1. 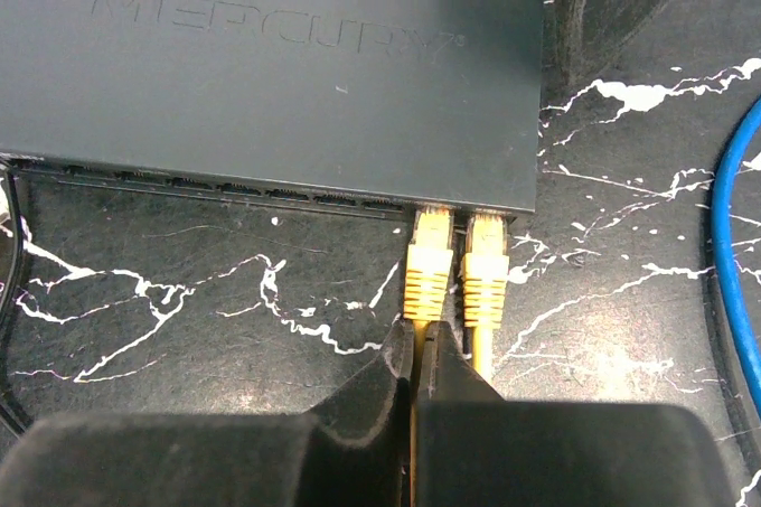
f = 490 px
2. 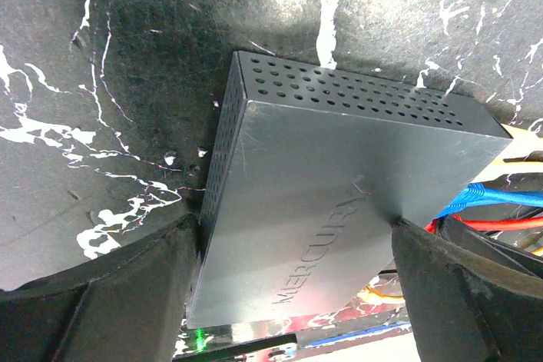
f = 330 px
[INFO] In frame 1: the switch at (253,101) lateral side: Left
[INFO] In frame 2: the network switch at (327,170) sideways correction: 0.4 inches to the right
